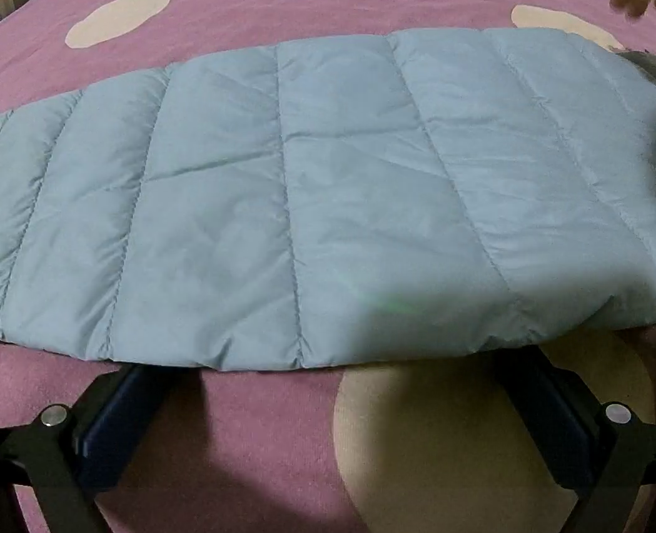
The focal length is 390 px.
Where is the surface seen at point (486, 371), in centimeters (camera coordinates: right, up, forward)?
(4.4, -3.0, 9.9)

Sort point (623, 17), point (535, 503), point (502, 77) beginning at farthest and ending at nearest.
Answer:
point (623, 17), point (502, 77), point (535, 503)

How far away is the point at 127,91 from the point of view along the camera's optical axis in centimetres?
14.1

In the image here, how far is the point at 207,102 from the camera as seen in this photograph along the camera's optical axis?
13.1 centimetres

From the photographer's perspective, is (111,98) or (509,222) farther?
(111,98)

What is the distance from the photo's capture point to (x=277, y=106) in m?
0.126

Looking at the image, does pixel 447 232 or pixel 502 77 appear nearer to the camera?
pixel 447 232

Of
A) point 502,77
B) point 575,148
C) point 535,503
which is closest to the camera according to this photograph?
point 535,503

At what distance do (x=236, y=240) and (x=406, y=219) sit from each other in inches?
1.79

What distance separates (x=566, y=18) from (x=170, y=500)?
35.7 centimetres

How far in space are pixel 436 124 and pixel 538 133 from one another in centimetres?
3.8

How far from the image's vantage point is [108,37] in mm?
213

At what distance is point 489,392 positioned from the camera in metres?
0.096

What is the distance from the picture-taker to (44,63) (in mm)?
208

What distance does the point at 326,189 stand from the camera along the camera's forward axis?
10.7 cm

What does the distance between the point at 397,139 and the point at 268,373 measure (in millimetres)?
80

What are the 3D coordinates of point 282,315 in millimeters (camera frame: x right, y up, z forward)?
(-11, -12, 91)

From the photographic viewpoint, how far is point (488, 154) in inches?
4.32

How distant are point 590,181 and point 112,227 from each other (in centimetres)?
15.5

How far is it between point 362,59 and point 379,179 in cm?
6.8

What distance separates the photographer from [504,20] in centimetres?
19.7

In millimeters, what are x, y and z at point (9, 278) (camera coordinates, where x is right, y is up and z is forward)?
(-112, -8, 101)
